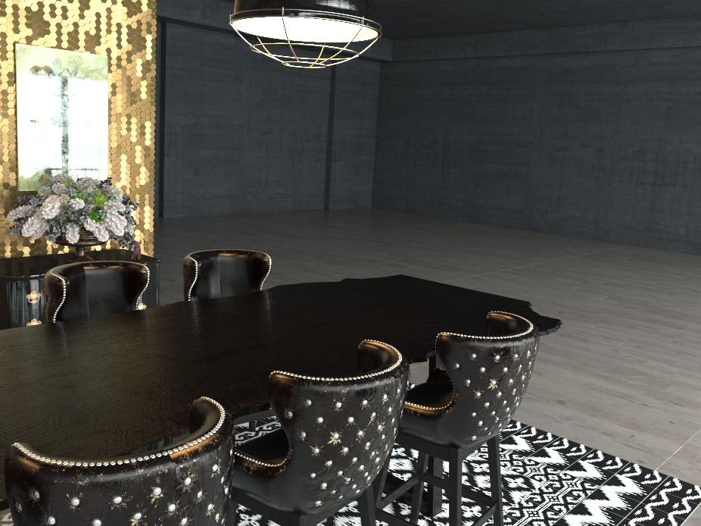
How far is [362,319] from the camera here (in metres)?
3.15

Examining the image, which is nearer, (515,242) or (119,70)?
(119,70)

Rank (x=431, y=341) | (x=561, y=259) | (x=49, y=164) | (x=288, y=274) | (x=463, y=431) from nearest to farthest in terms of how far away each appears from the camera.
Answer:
(x=463, y=431), (x=431, y=341), (x=49, y=164), (x=288, y=274), (x=561, y=259)

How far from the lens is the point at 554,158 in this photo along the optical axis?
47.7ft

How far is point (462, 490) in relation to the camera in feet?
9.53

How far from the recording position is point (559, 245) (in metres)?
13.0

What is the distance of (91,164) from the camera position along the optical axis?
17.6ft

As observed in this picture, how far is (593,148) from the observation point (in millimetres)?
13932

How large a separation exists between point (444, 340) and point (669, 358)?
4.46 m

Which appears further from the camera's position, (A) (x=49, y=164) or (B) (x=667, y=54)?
(B) (x=667, y=54)

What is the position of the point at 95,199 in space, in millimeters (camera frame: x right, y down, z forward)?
(-1851, -459, 4837)

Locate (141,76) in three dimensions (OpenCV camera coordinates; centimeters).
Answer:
(-176, -157, 559)

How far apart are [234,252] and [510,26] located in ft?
40.3

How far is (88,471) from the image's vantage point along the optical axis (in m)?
1.28

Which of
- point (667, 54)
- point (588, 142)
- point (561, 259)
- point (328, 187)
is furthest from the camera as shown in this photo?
point (328, 187)

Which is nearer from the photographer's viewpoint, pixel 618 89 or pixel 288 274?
pixel 288 274

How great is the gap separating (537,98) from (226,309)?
42.6ft

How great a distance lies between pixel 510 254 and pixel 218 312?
9039 millimetres

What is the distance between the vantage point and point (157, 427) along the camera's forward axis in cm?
188

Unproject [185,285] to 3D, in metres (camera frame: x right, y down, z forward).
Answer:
(-0.86, 0.12, 3.50)

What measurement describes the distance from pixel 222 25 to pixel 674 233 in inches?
382

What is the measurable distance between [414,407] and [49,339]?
141 cm

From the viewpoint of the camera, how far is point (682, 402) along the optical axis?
497 centimetres
